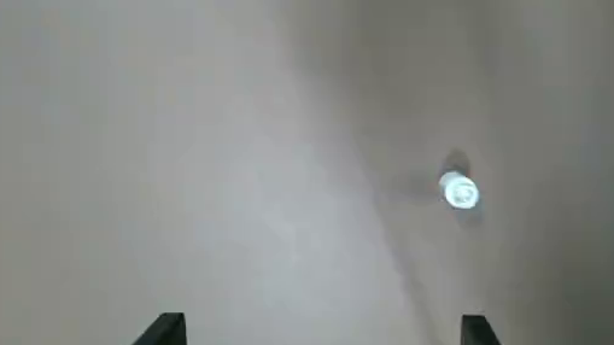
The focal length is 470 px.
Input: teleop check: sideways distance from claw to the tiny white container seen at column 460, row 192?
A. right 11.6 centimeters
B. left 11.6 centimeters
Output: A
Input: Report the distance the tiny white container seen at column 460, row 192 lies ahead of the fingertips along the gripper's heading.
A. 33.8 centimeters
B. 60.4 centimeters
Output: A
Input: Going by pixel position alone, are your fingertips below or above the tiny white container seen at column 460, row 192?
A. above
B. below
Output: B
